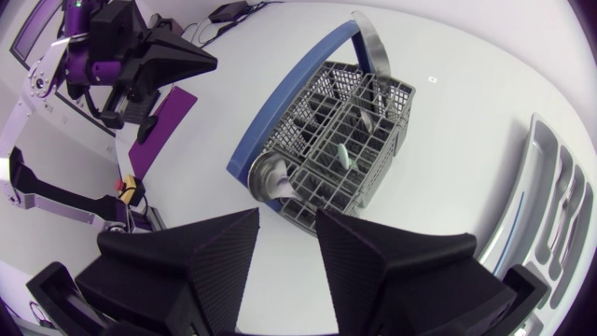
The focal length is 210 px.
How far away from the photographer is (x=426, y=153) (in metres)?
0.300

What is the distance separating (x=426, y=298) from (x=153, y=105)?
1000mm

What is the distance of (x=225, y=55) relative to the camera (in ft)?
2.265

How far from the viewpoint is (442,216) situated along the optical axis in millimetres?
251

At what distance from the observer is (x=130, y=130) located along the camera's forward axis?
2.629 ft

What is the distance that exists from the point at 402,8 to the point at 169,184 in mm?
858

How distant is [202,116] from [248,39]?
347 mm

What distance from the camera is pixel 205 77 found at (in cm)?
67.1

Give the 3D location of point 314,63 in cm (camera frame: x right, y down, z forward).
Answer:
(2.1, -7.8, 16.4)

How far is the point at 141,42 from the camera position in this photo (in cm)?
16.0

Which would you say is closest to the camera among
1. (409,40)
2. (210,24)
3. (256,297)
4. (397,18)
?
(256,297)

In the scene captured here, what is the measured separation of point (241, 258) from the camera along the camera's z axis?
0.100 m

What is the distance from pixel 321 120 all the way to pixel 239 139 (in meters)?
0.251

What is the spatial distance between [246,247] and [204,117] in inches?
20.80

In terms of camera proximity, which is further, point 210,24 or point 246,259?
point 210,24

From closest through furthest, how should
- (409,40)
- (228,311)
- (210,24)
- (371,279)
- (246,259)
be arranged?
(371,279) → (228,311) → (246,259) → (409,40) → (210,24)

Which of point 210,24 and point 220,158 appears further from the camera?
point 210,24

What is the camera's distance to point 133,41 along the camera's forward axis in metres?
0.150

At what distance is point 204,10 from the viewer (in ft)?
3.813

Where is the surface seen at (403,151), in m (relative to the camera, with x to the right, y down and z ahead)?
(0.189, -0.009, 0.318)

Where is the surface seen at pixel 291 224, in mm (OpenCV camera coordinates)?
(3, 112, 340)

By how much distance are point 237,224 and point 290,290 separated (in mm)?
268
